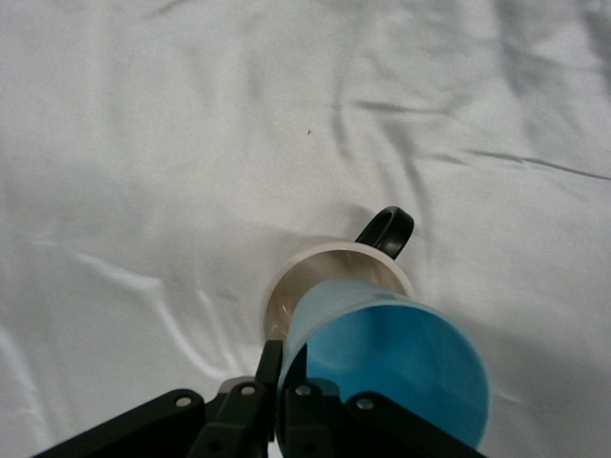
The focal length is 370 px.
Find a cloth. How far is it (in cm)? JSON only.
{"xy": [185, 138], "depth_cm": 28.7}
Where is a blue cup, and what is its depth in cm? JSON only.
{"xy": [372, 339], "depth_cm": 21.5}
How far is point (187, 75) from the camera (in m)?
0.284
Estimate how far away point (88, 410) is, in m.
0.302
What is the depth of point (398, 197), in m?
0.296
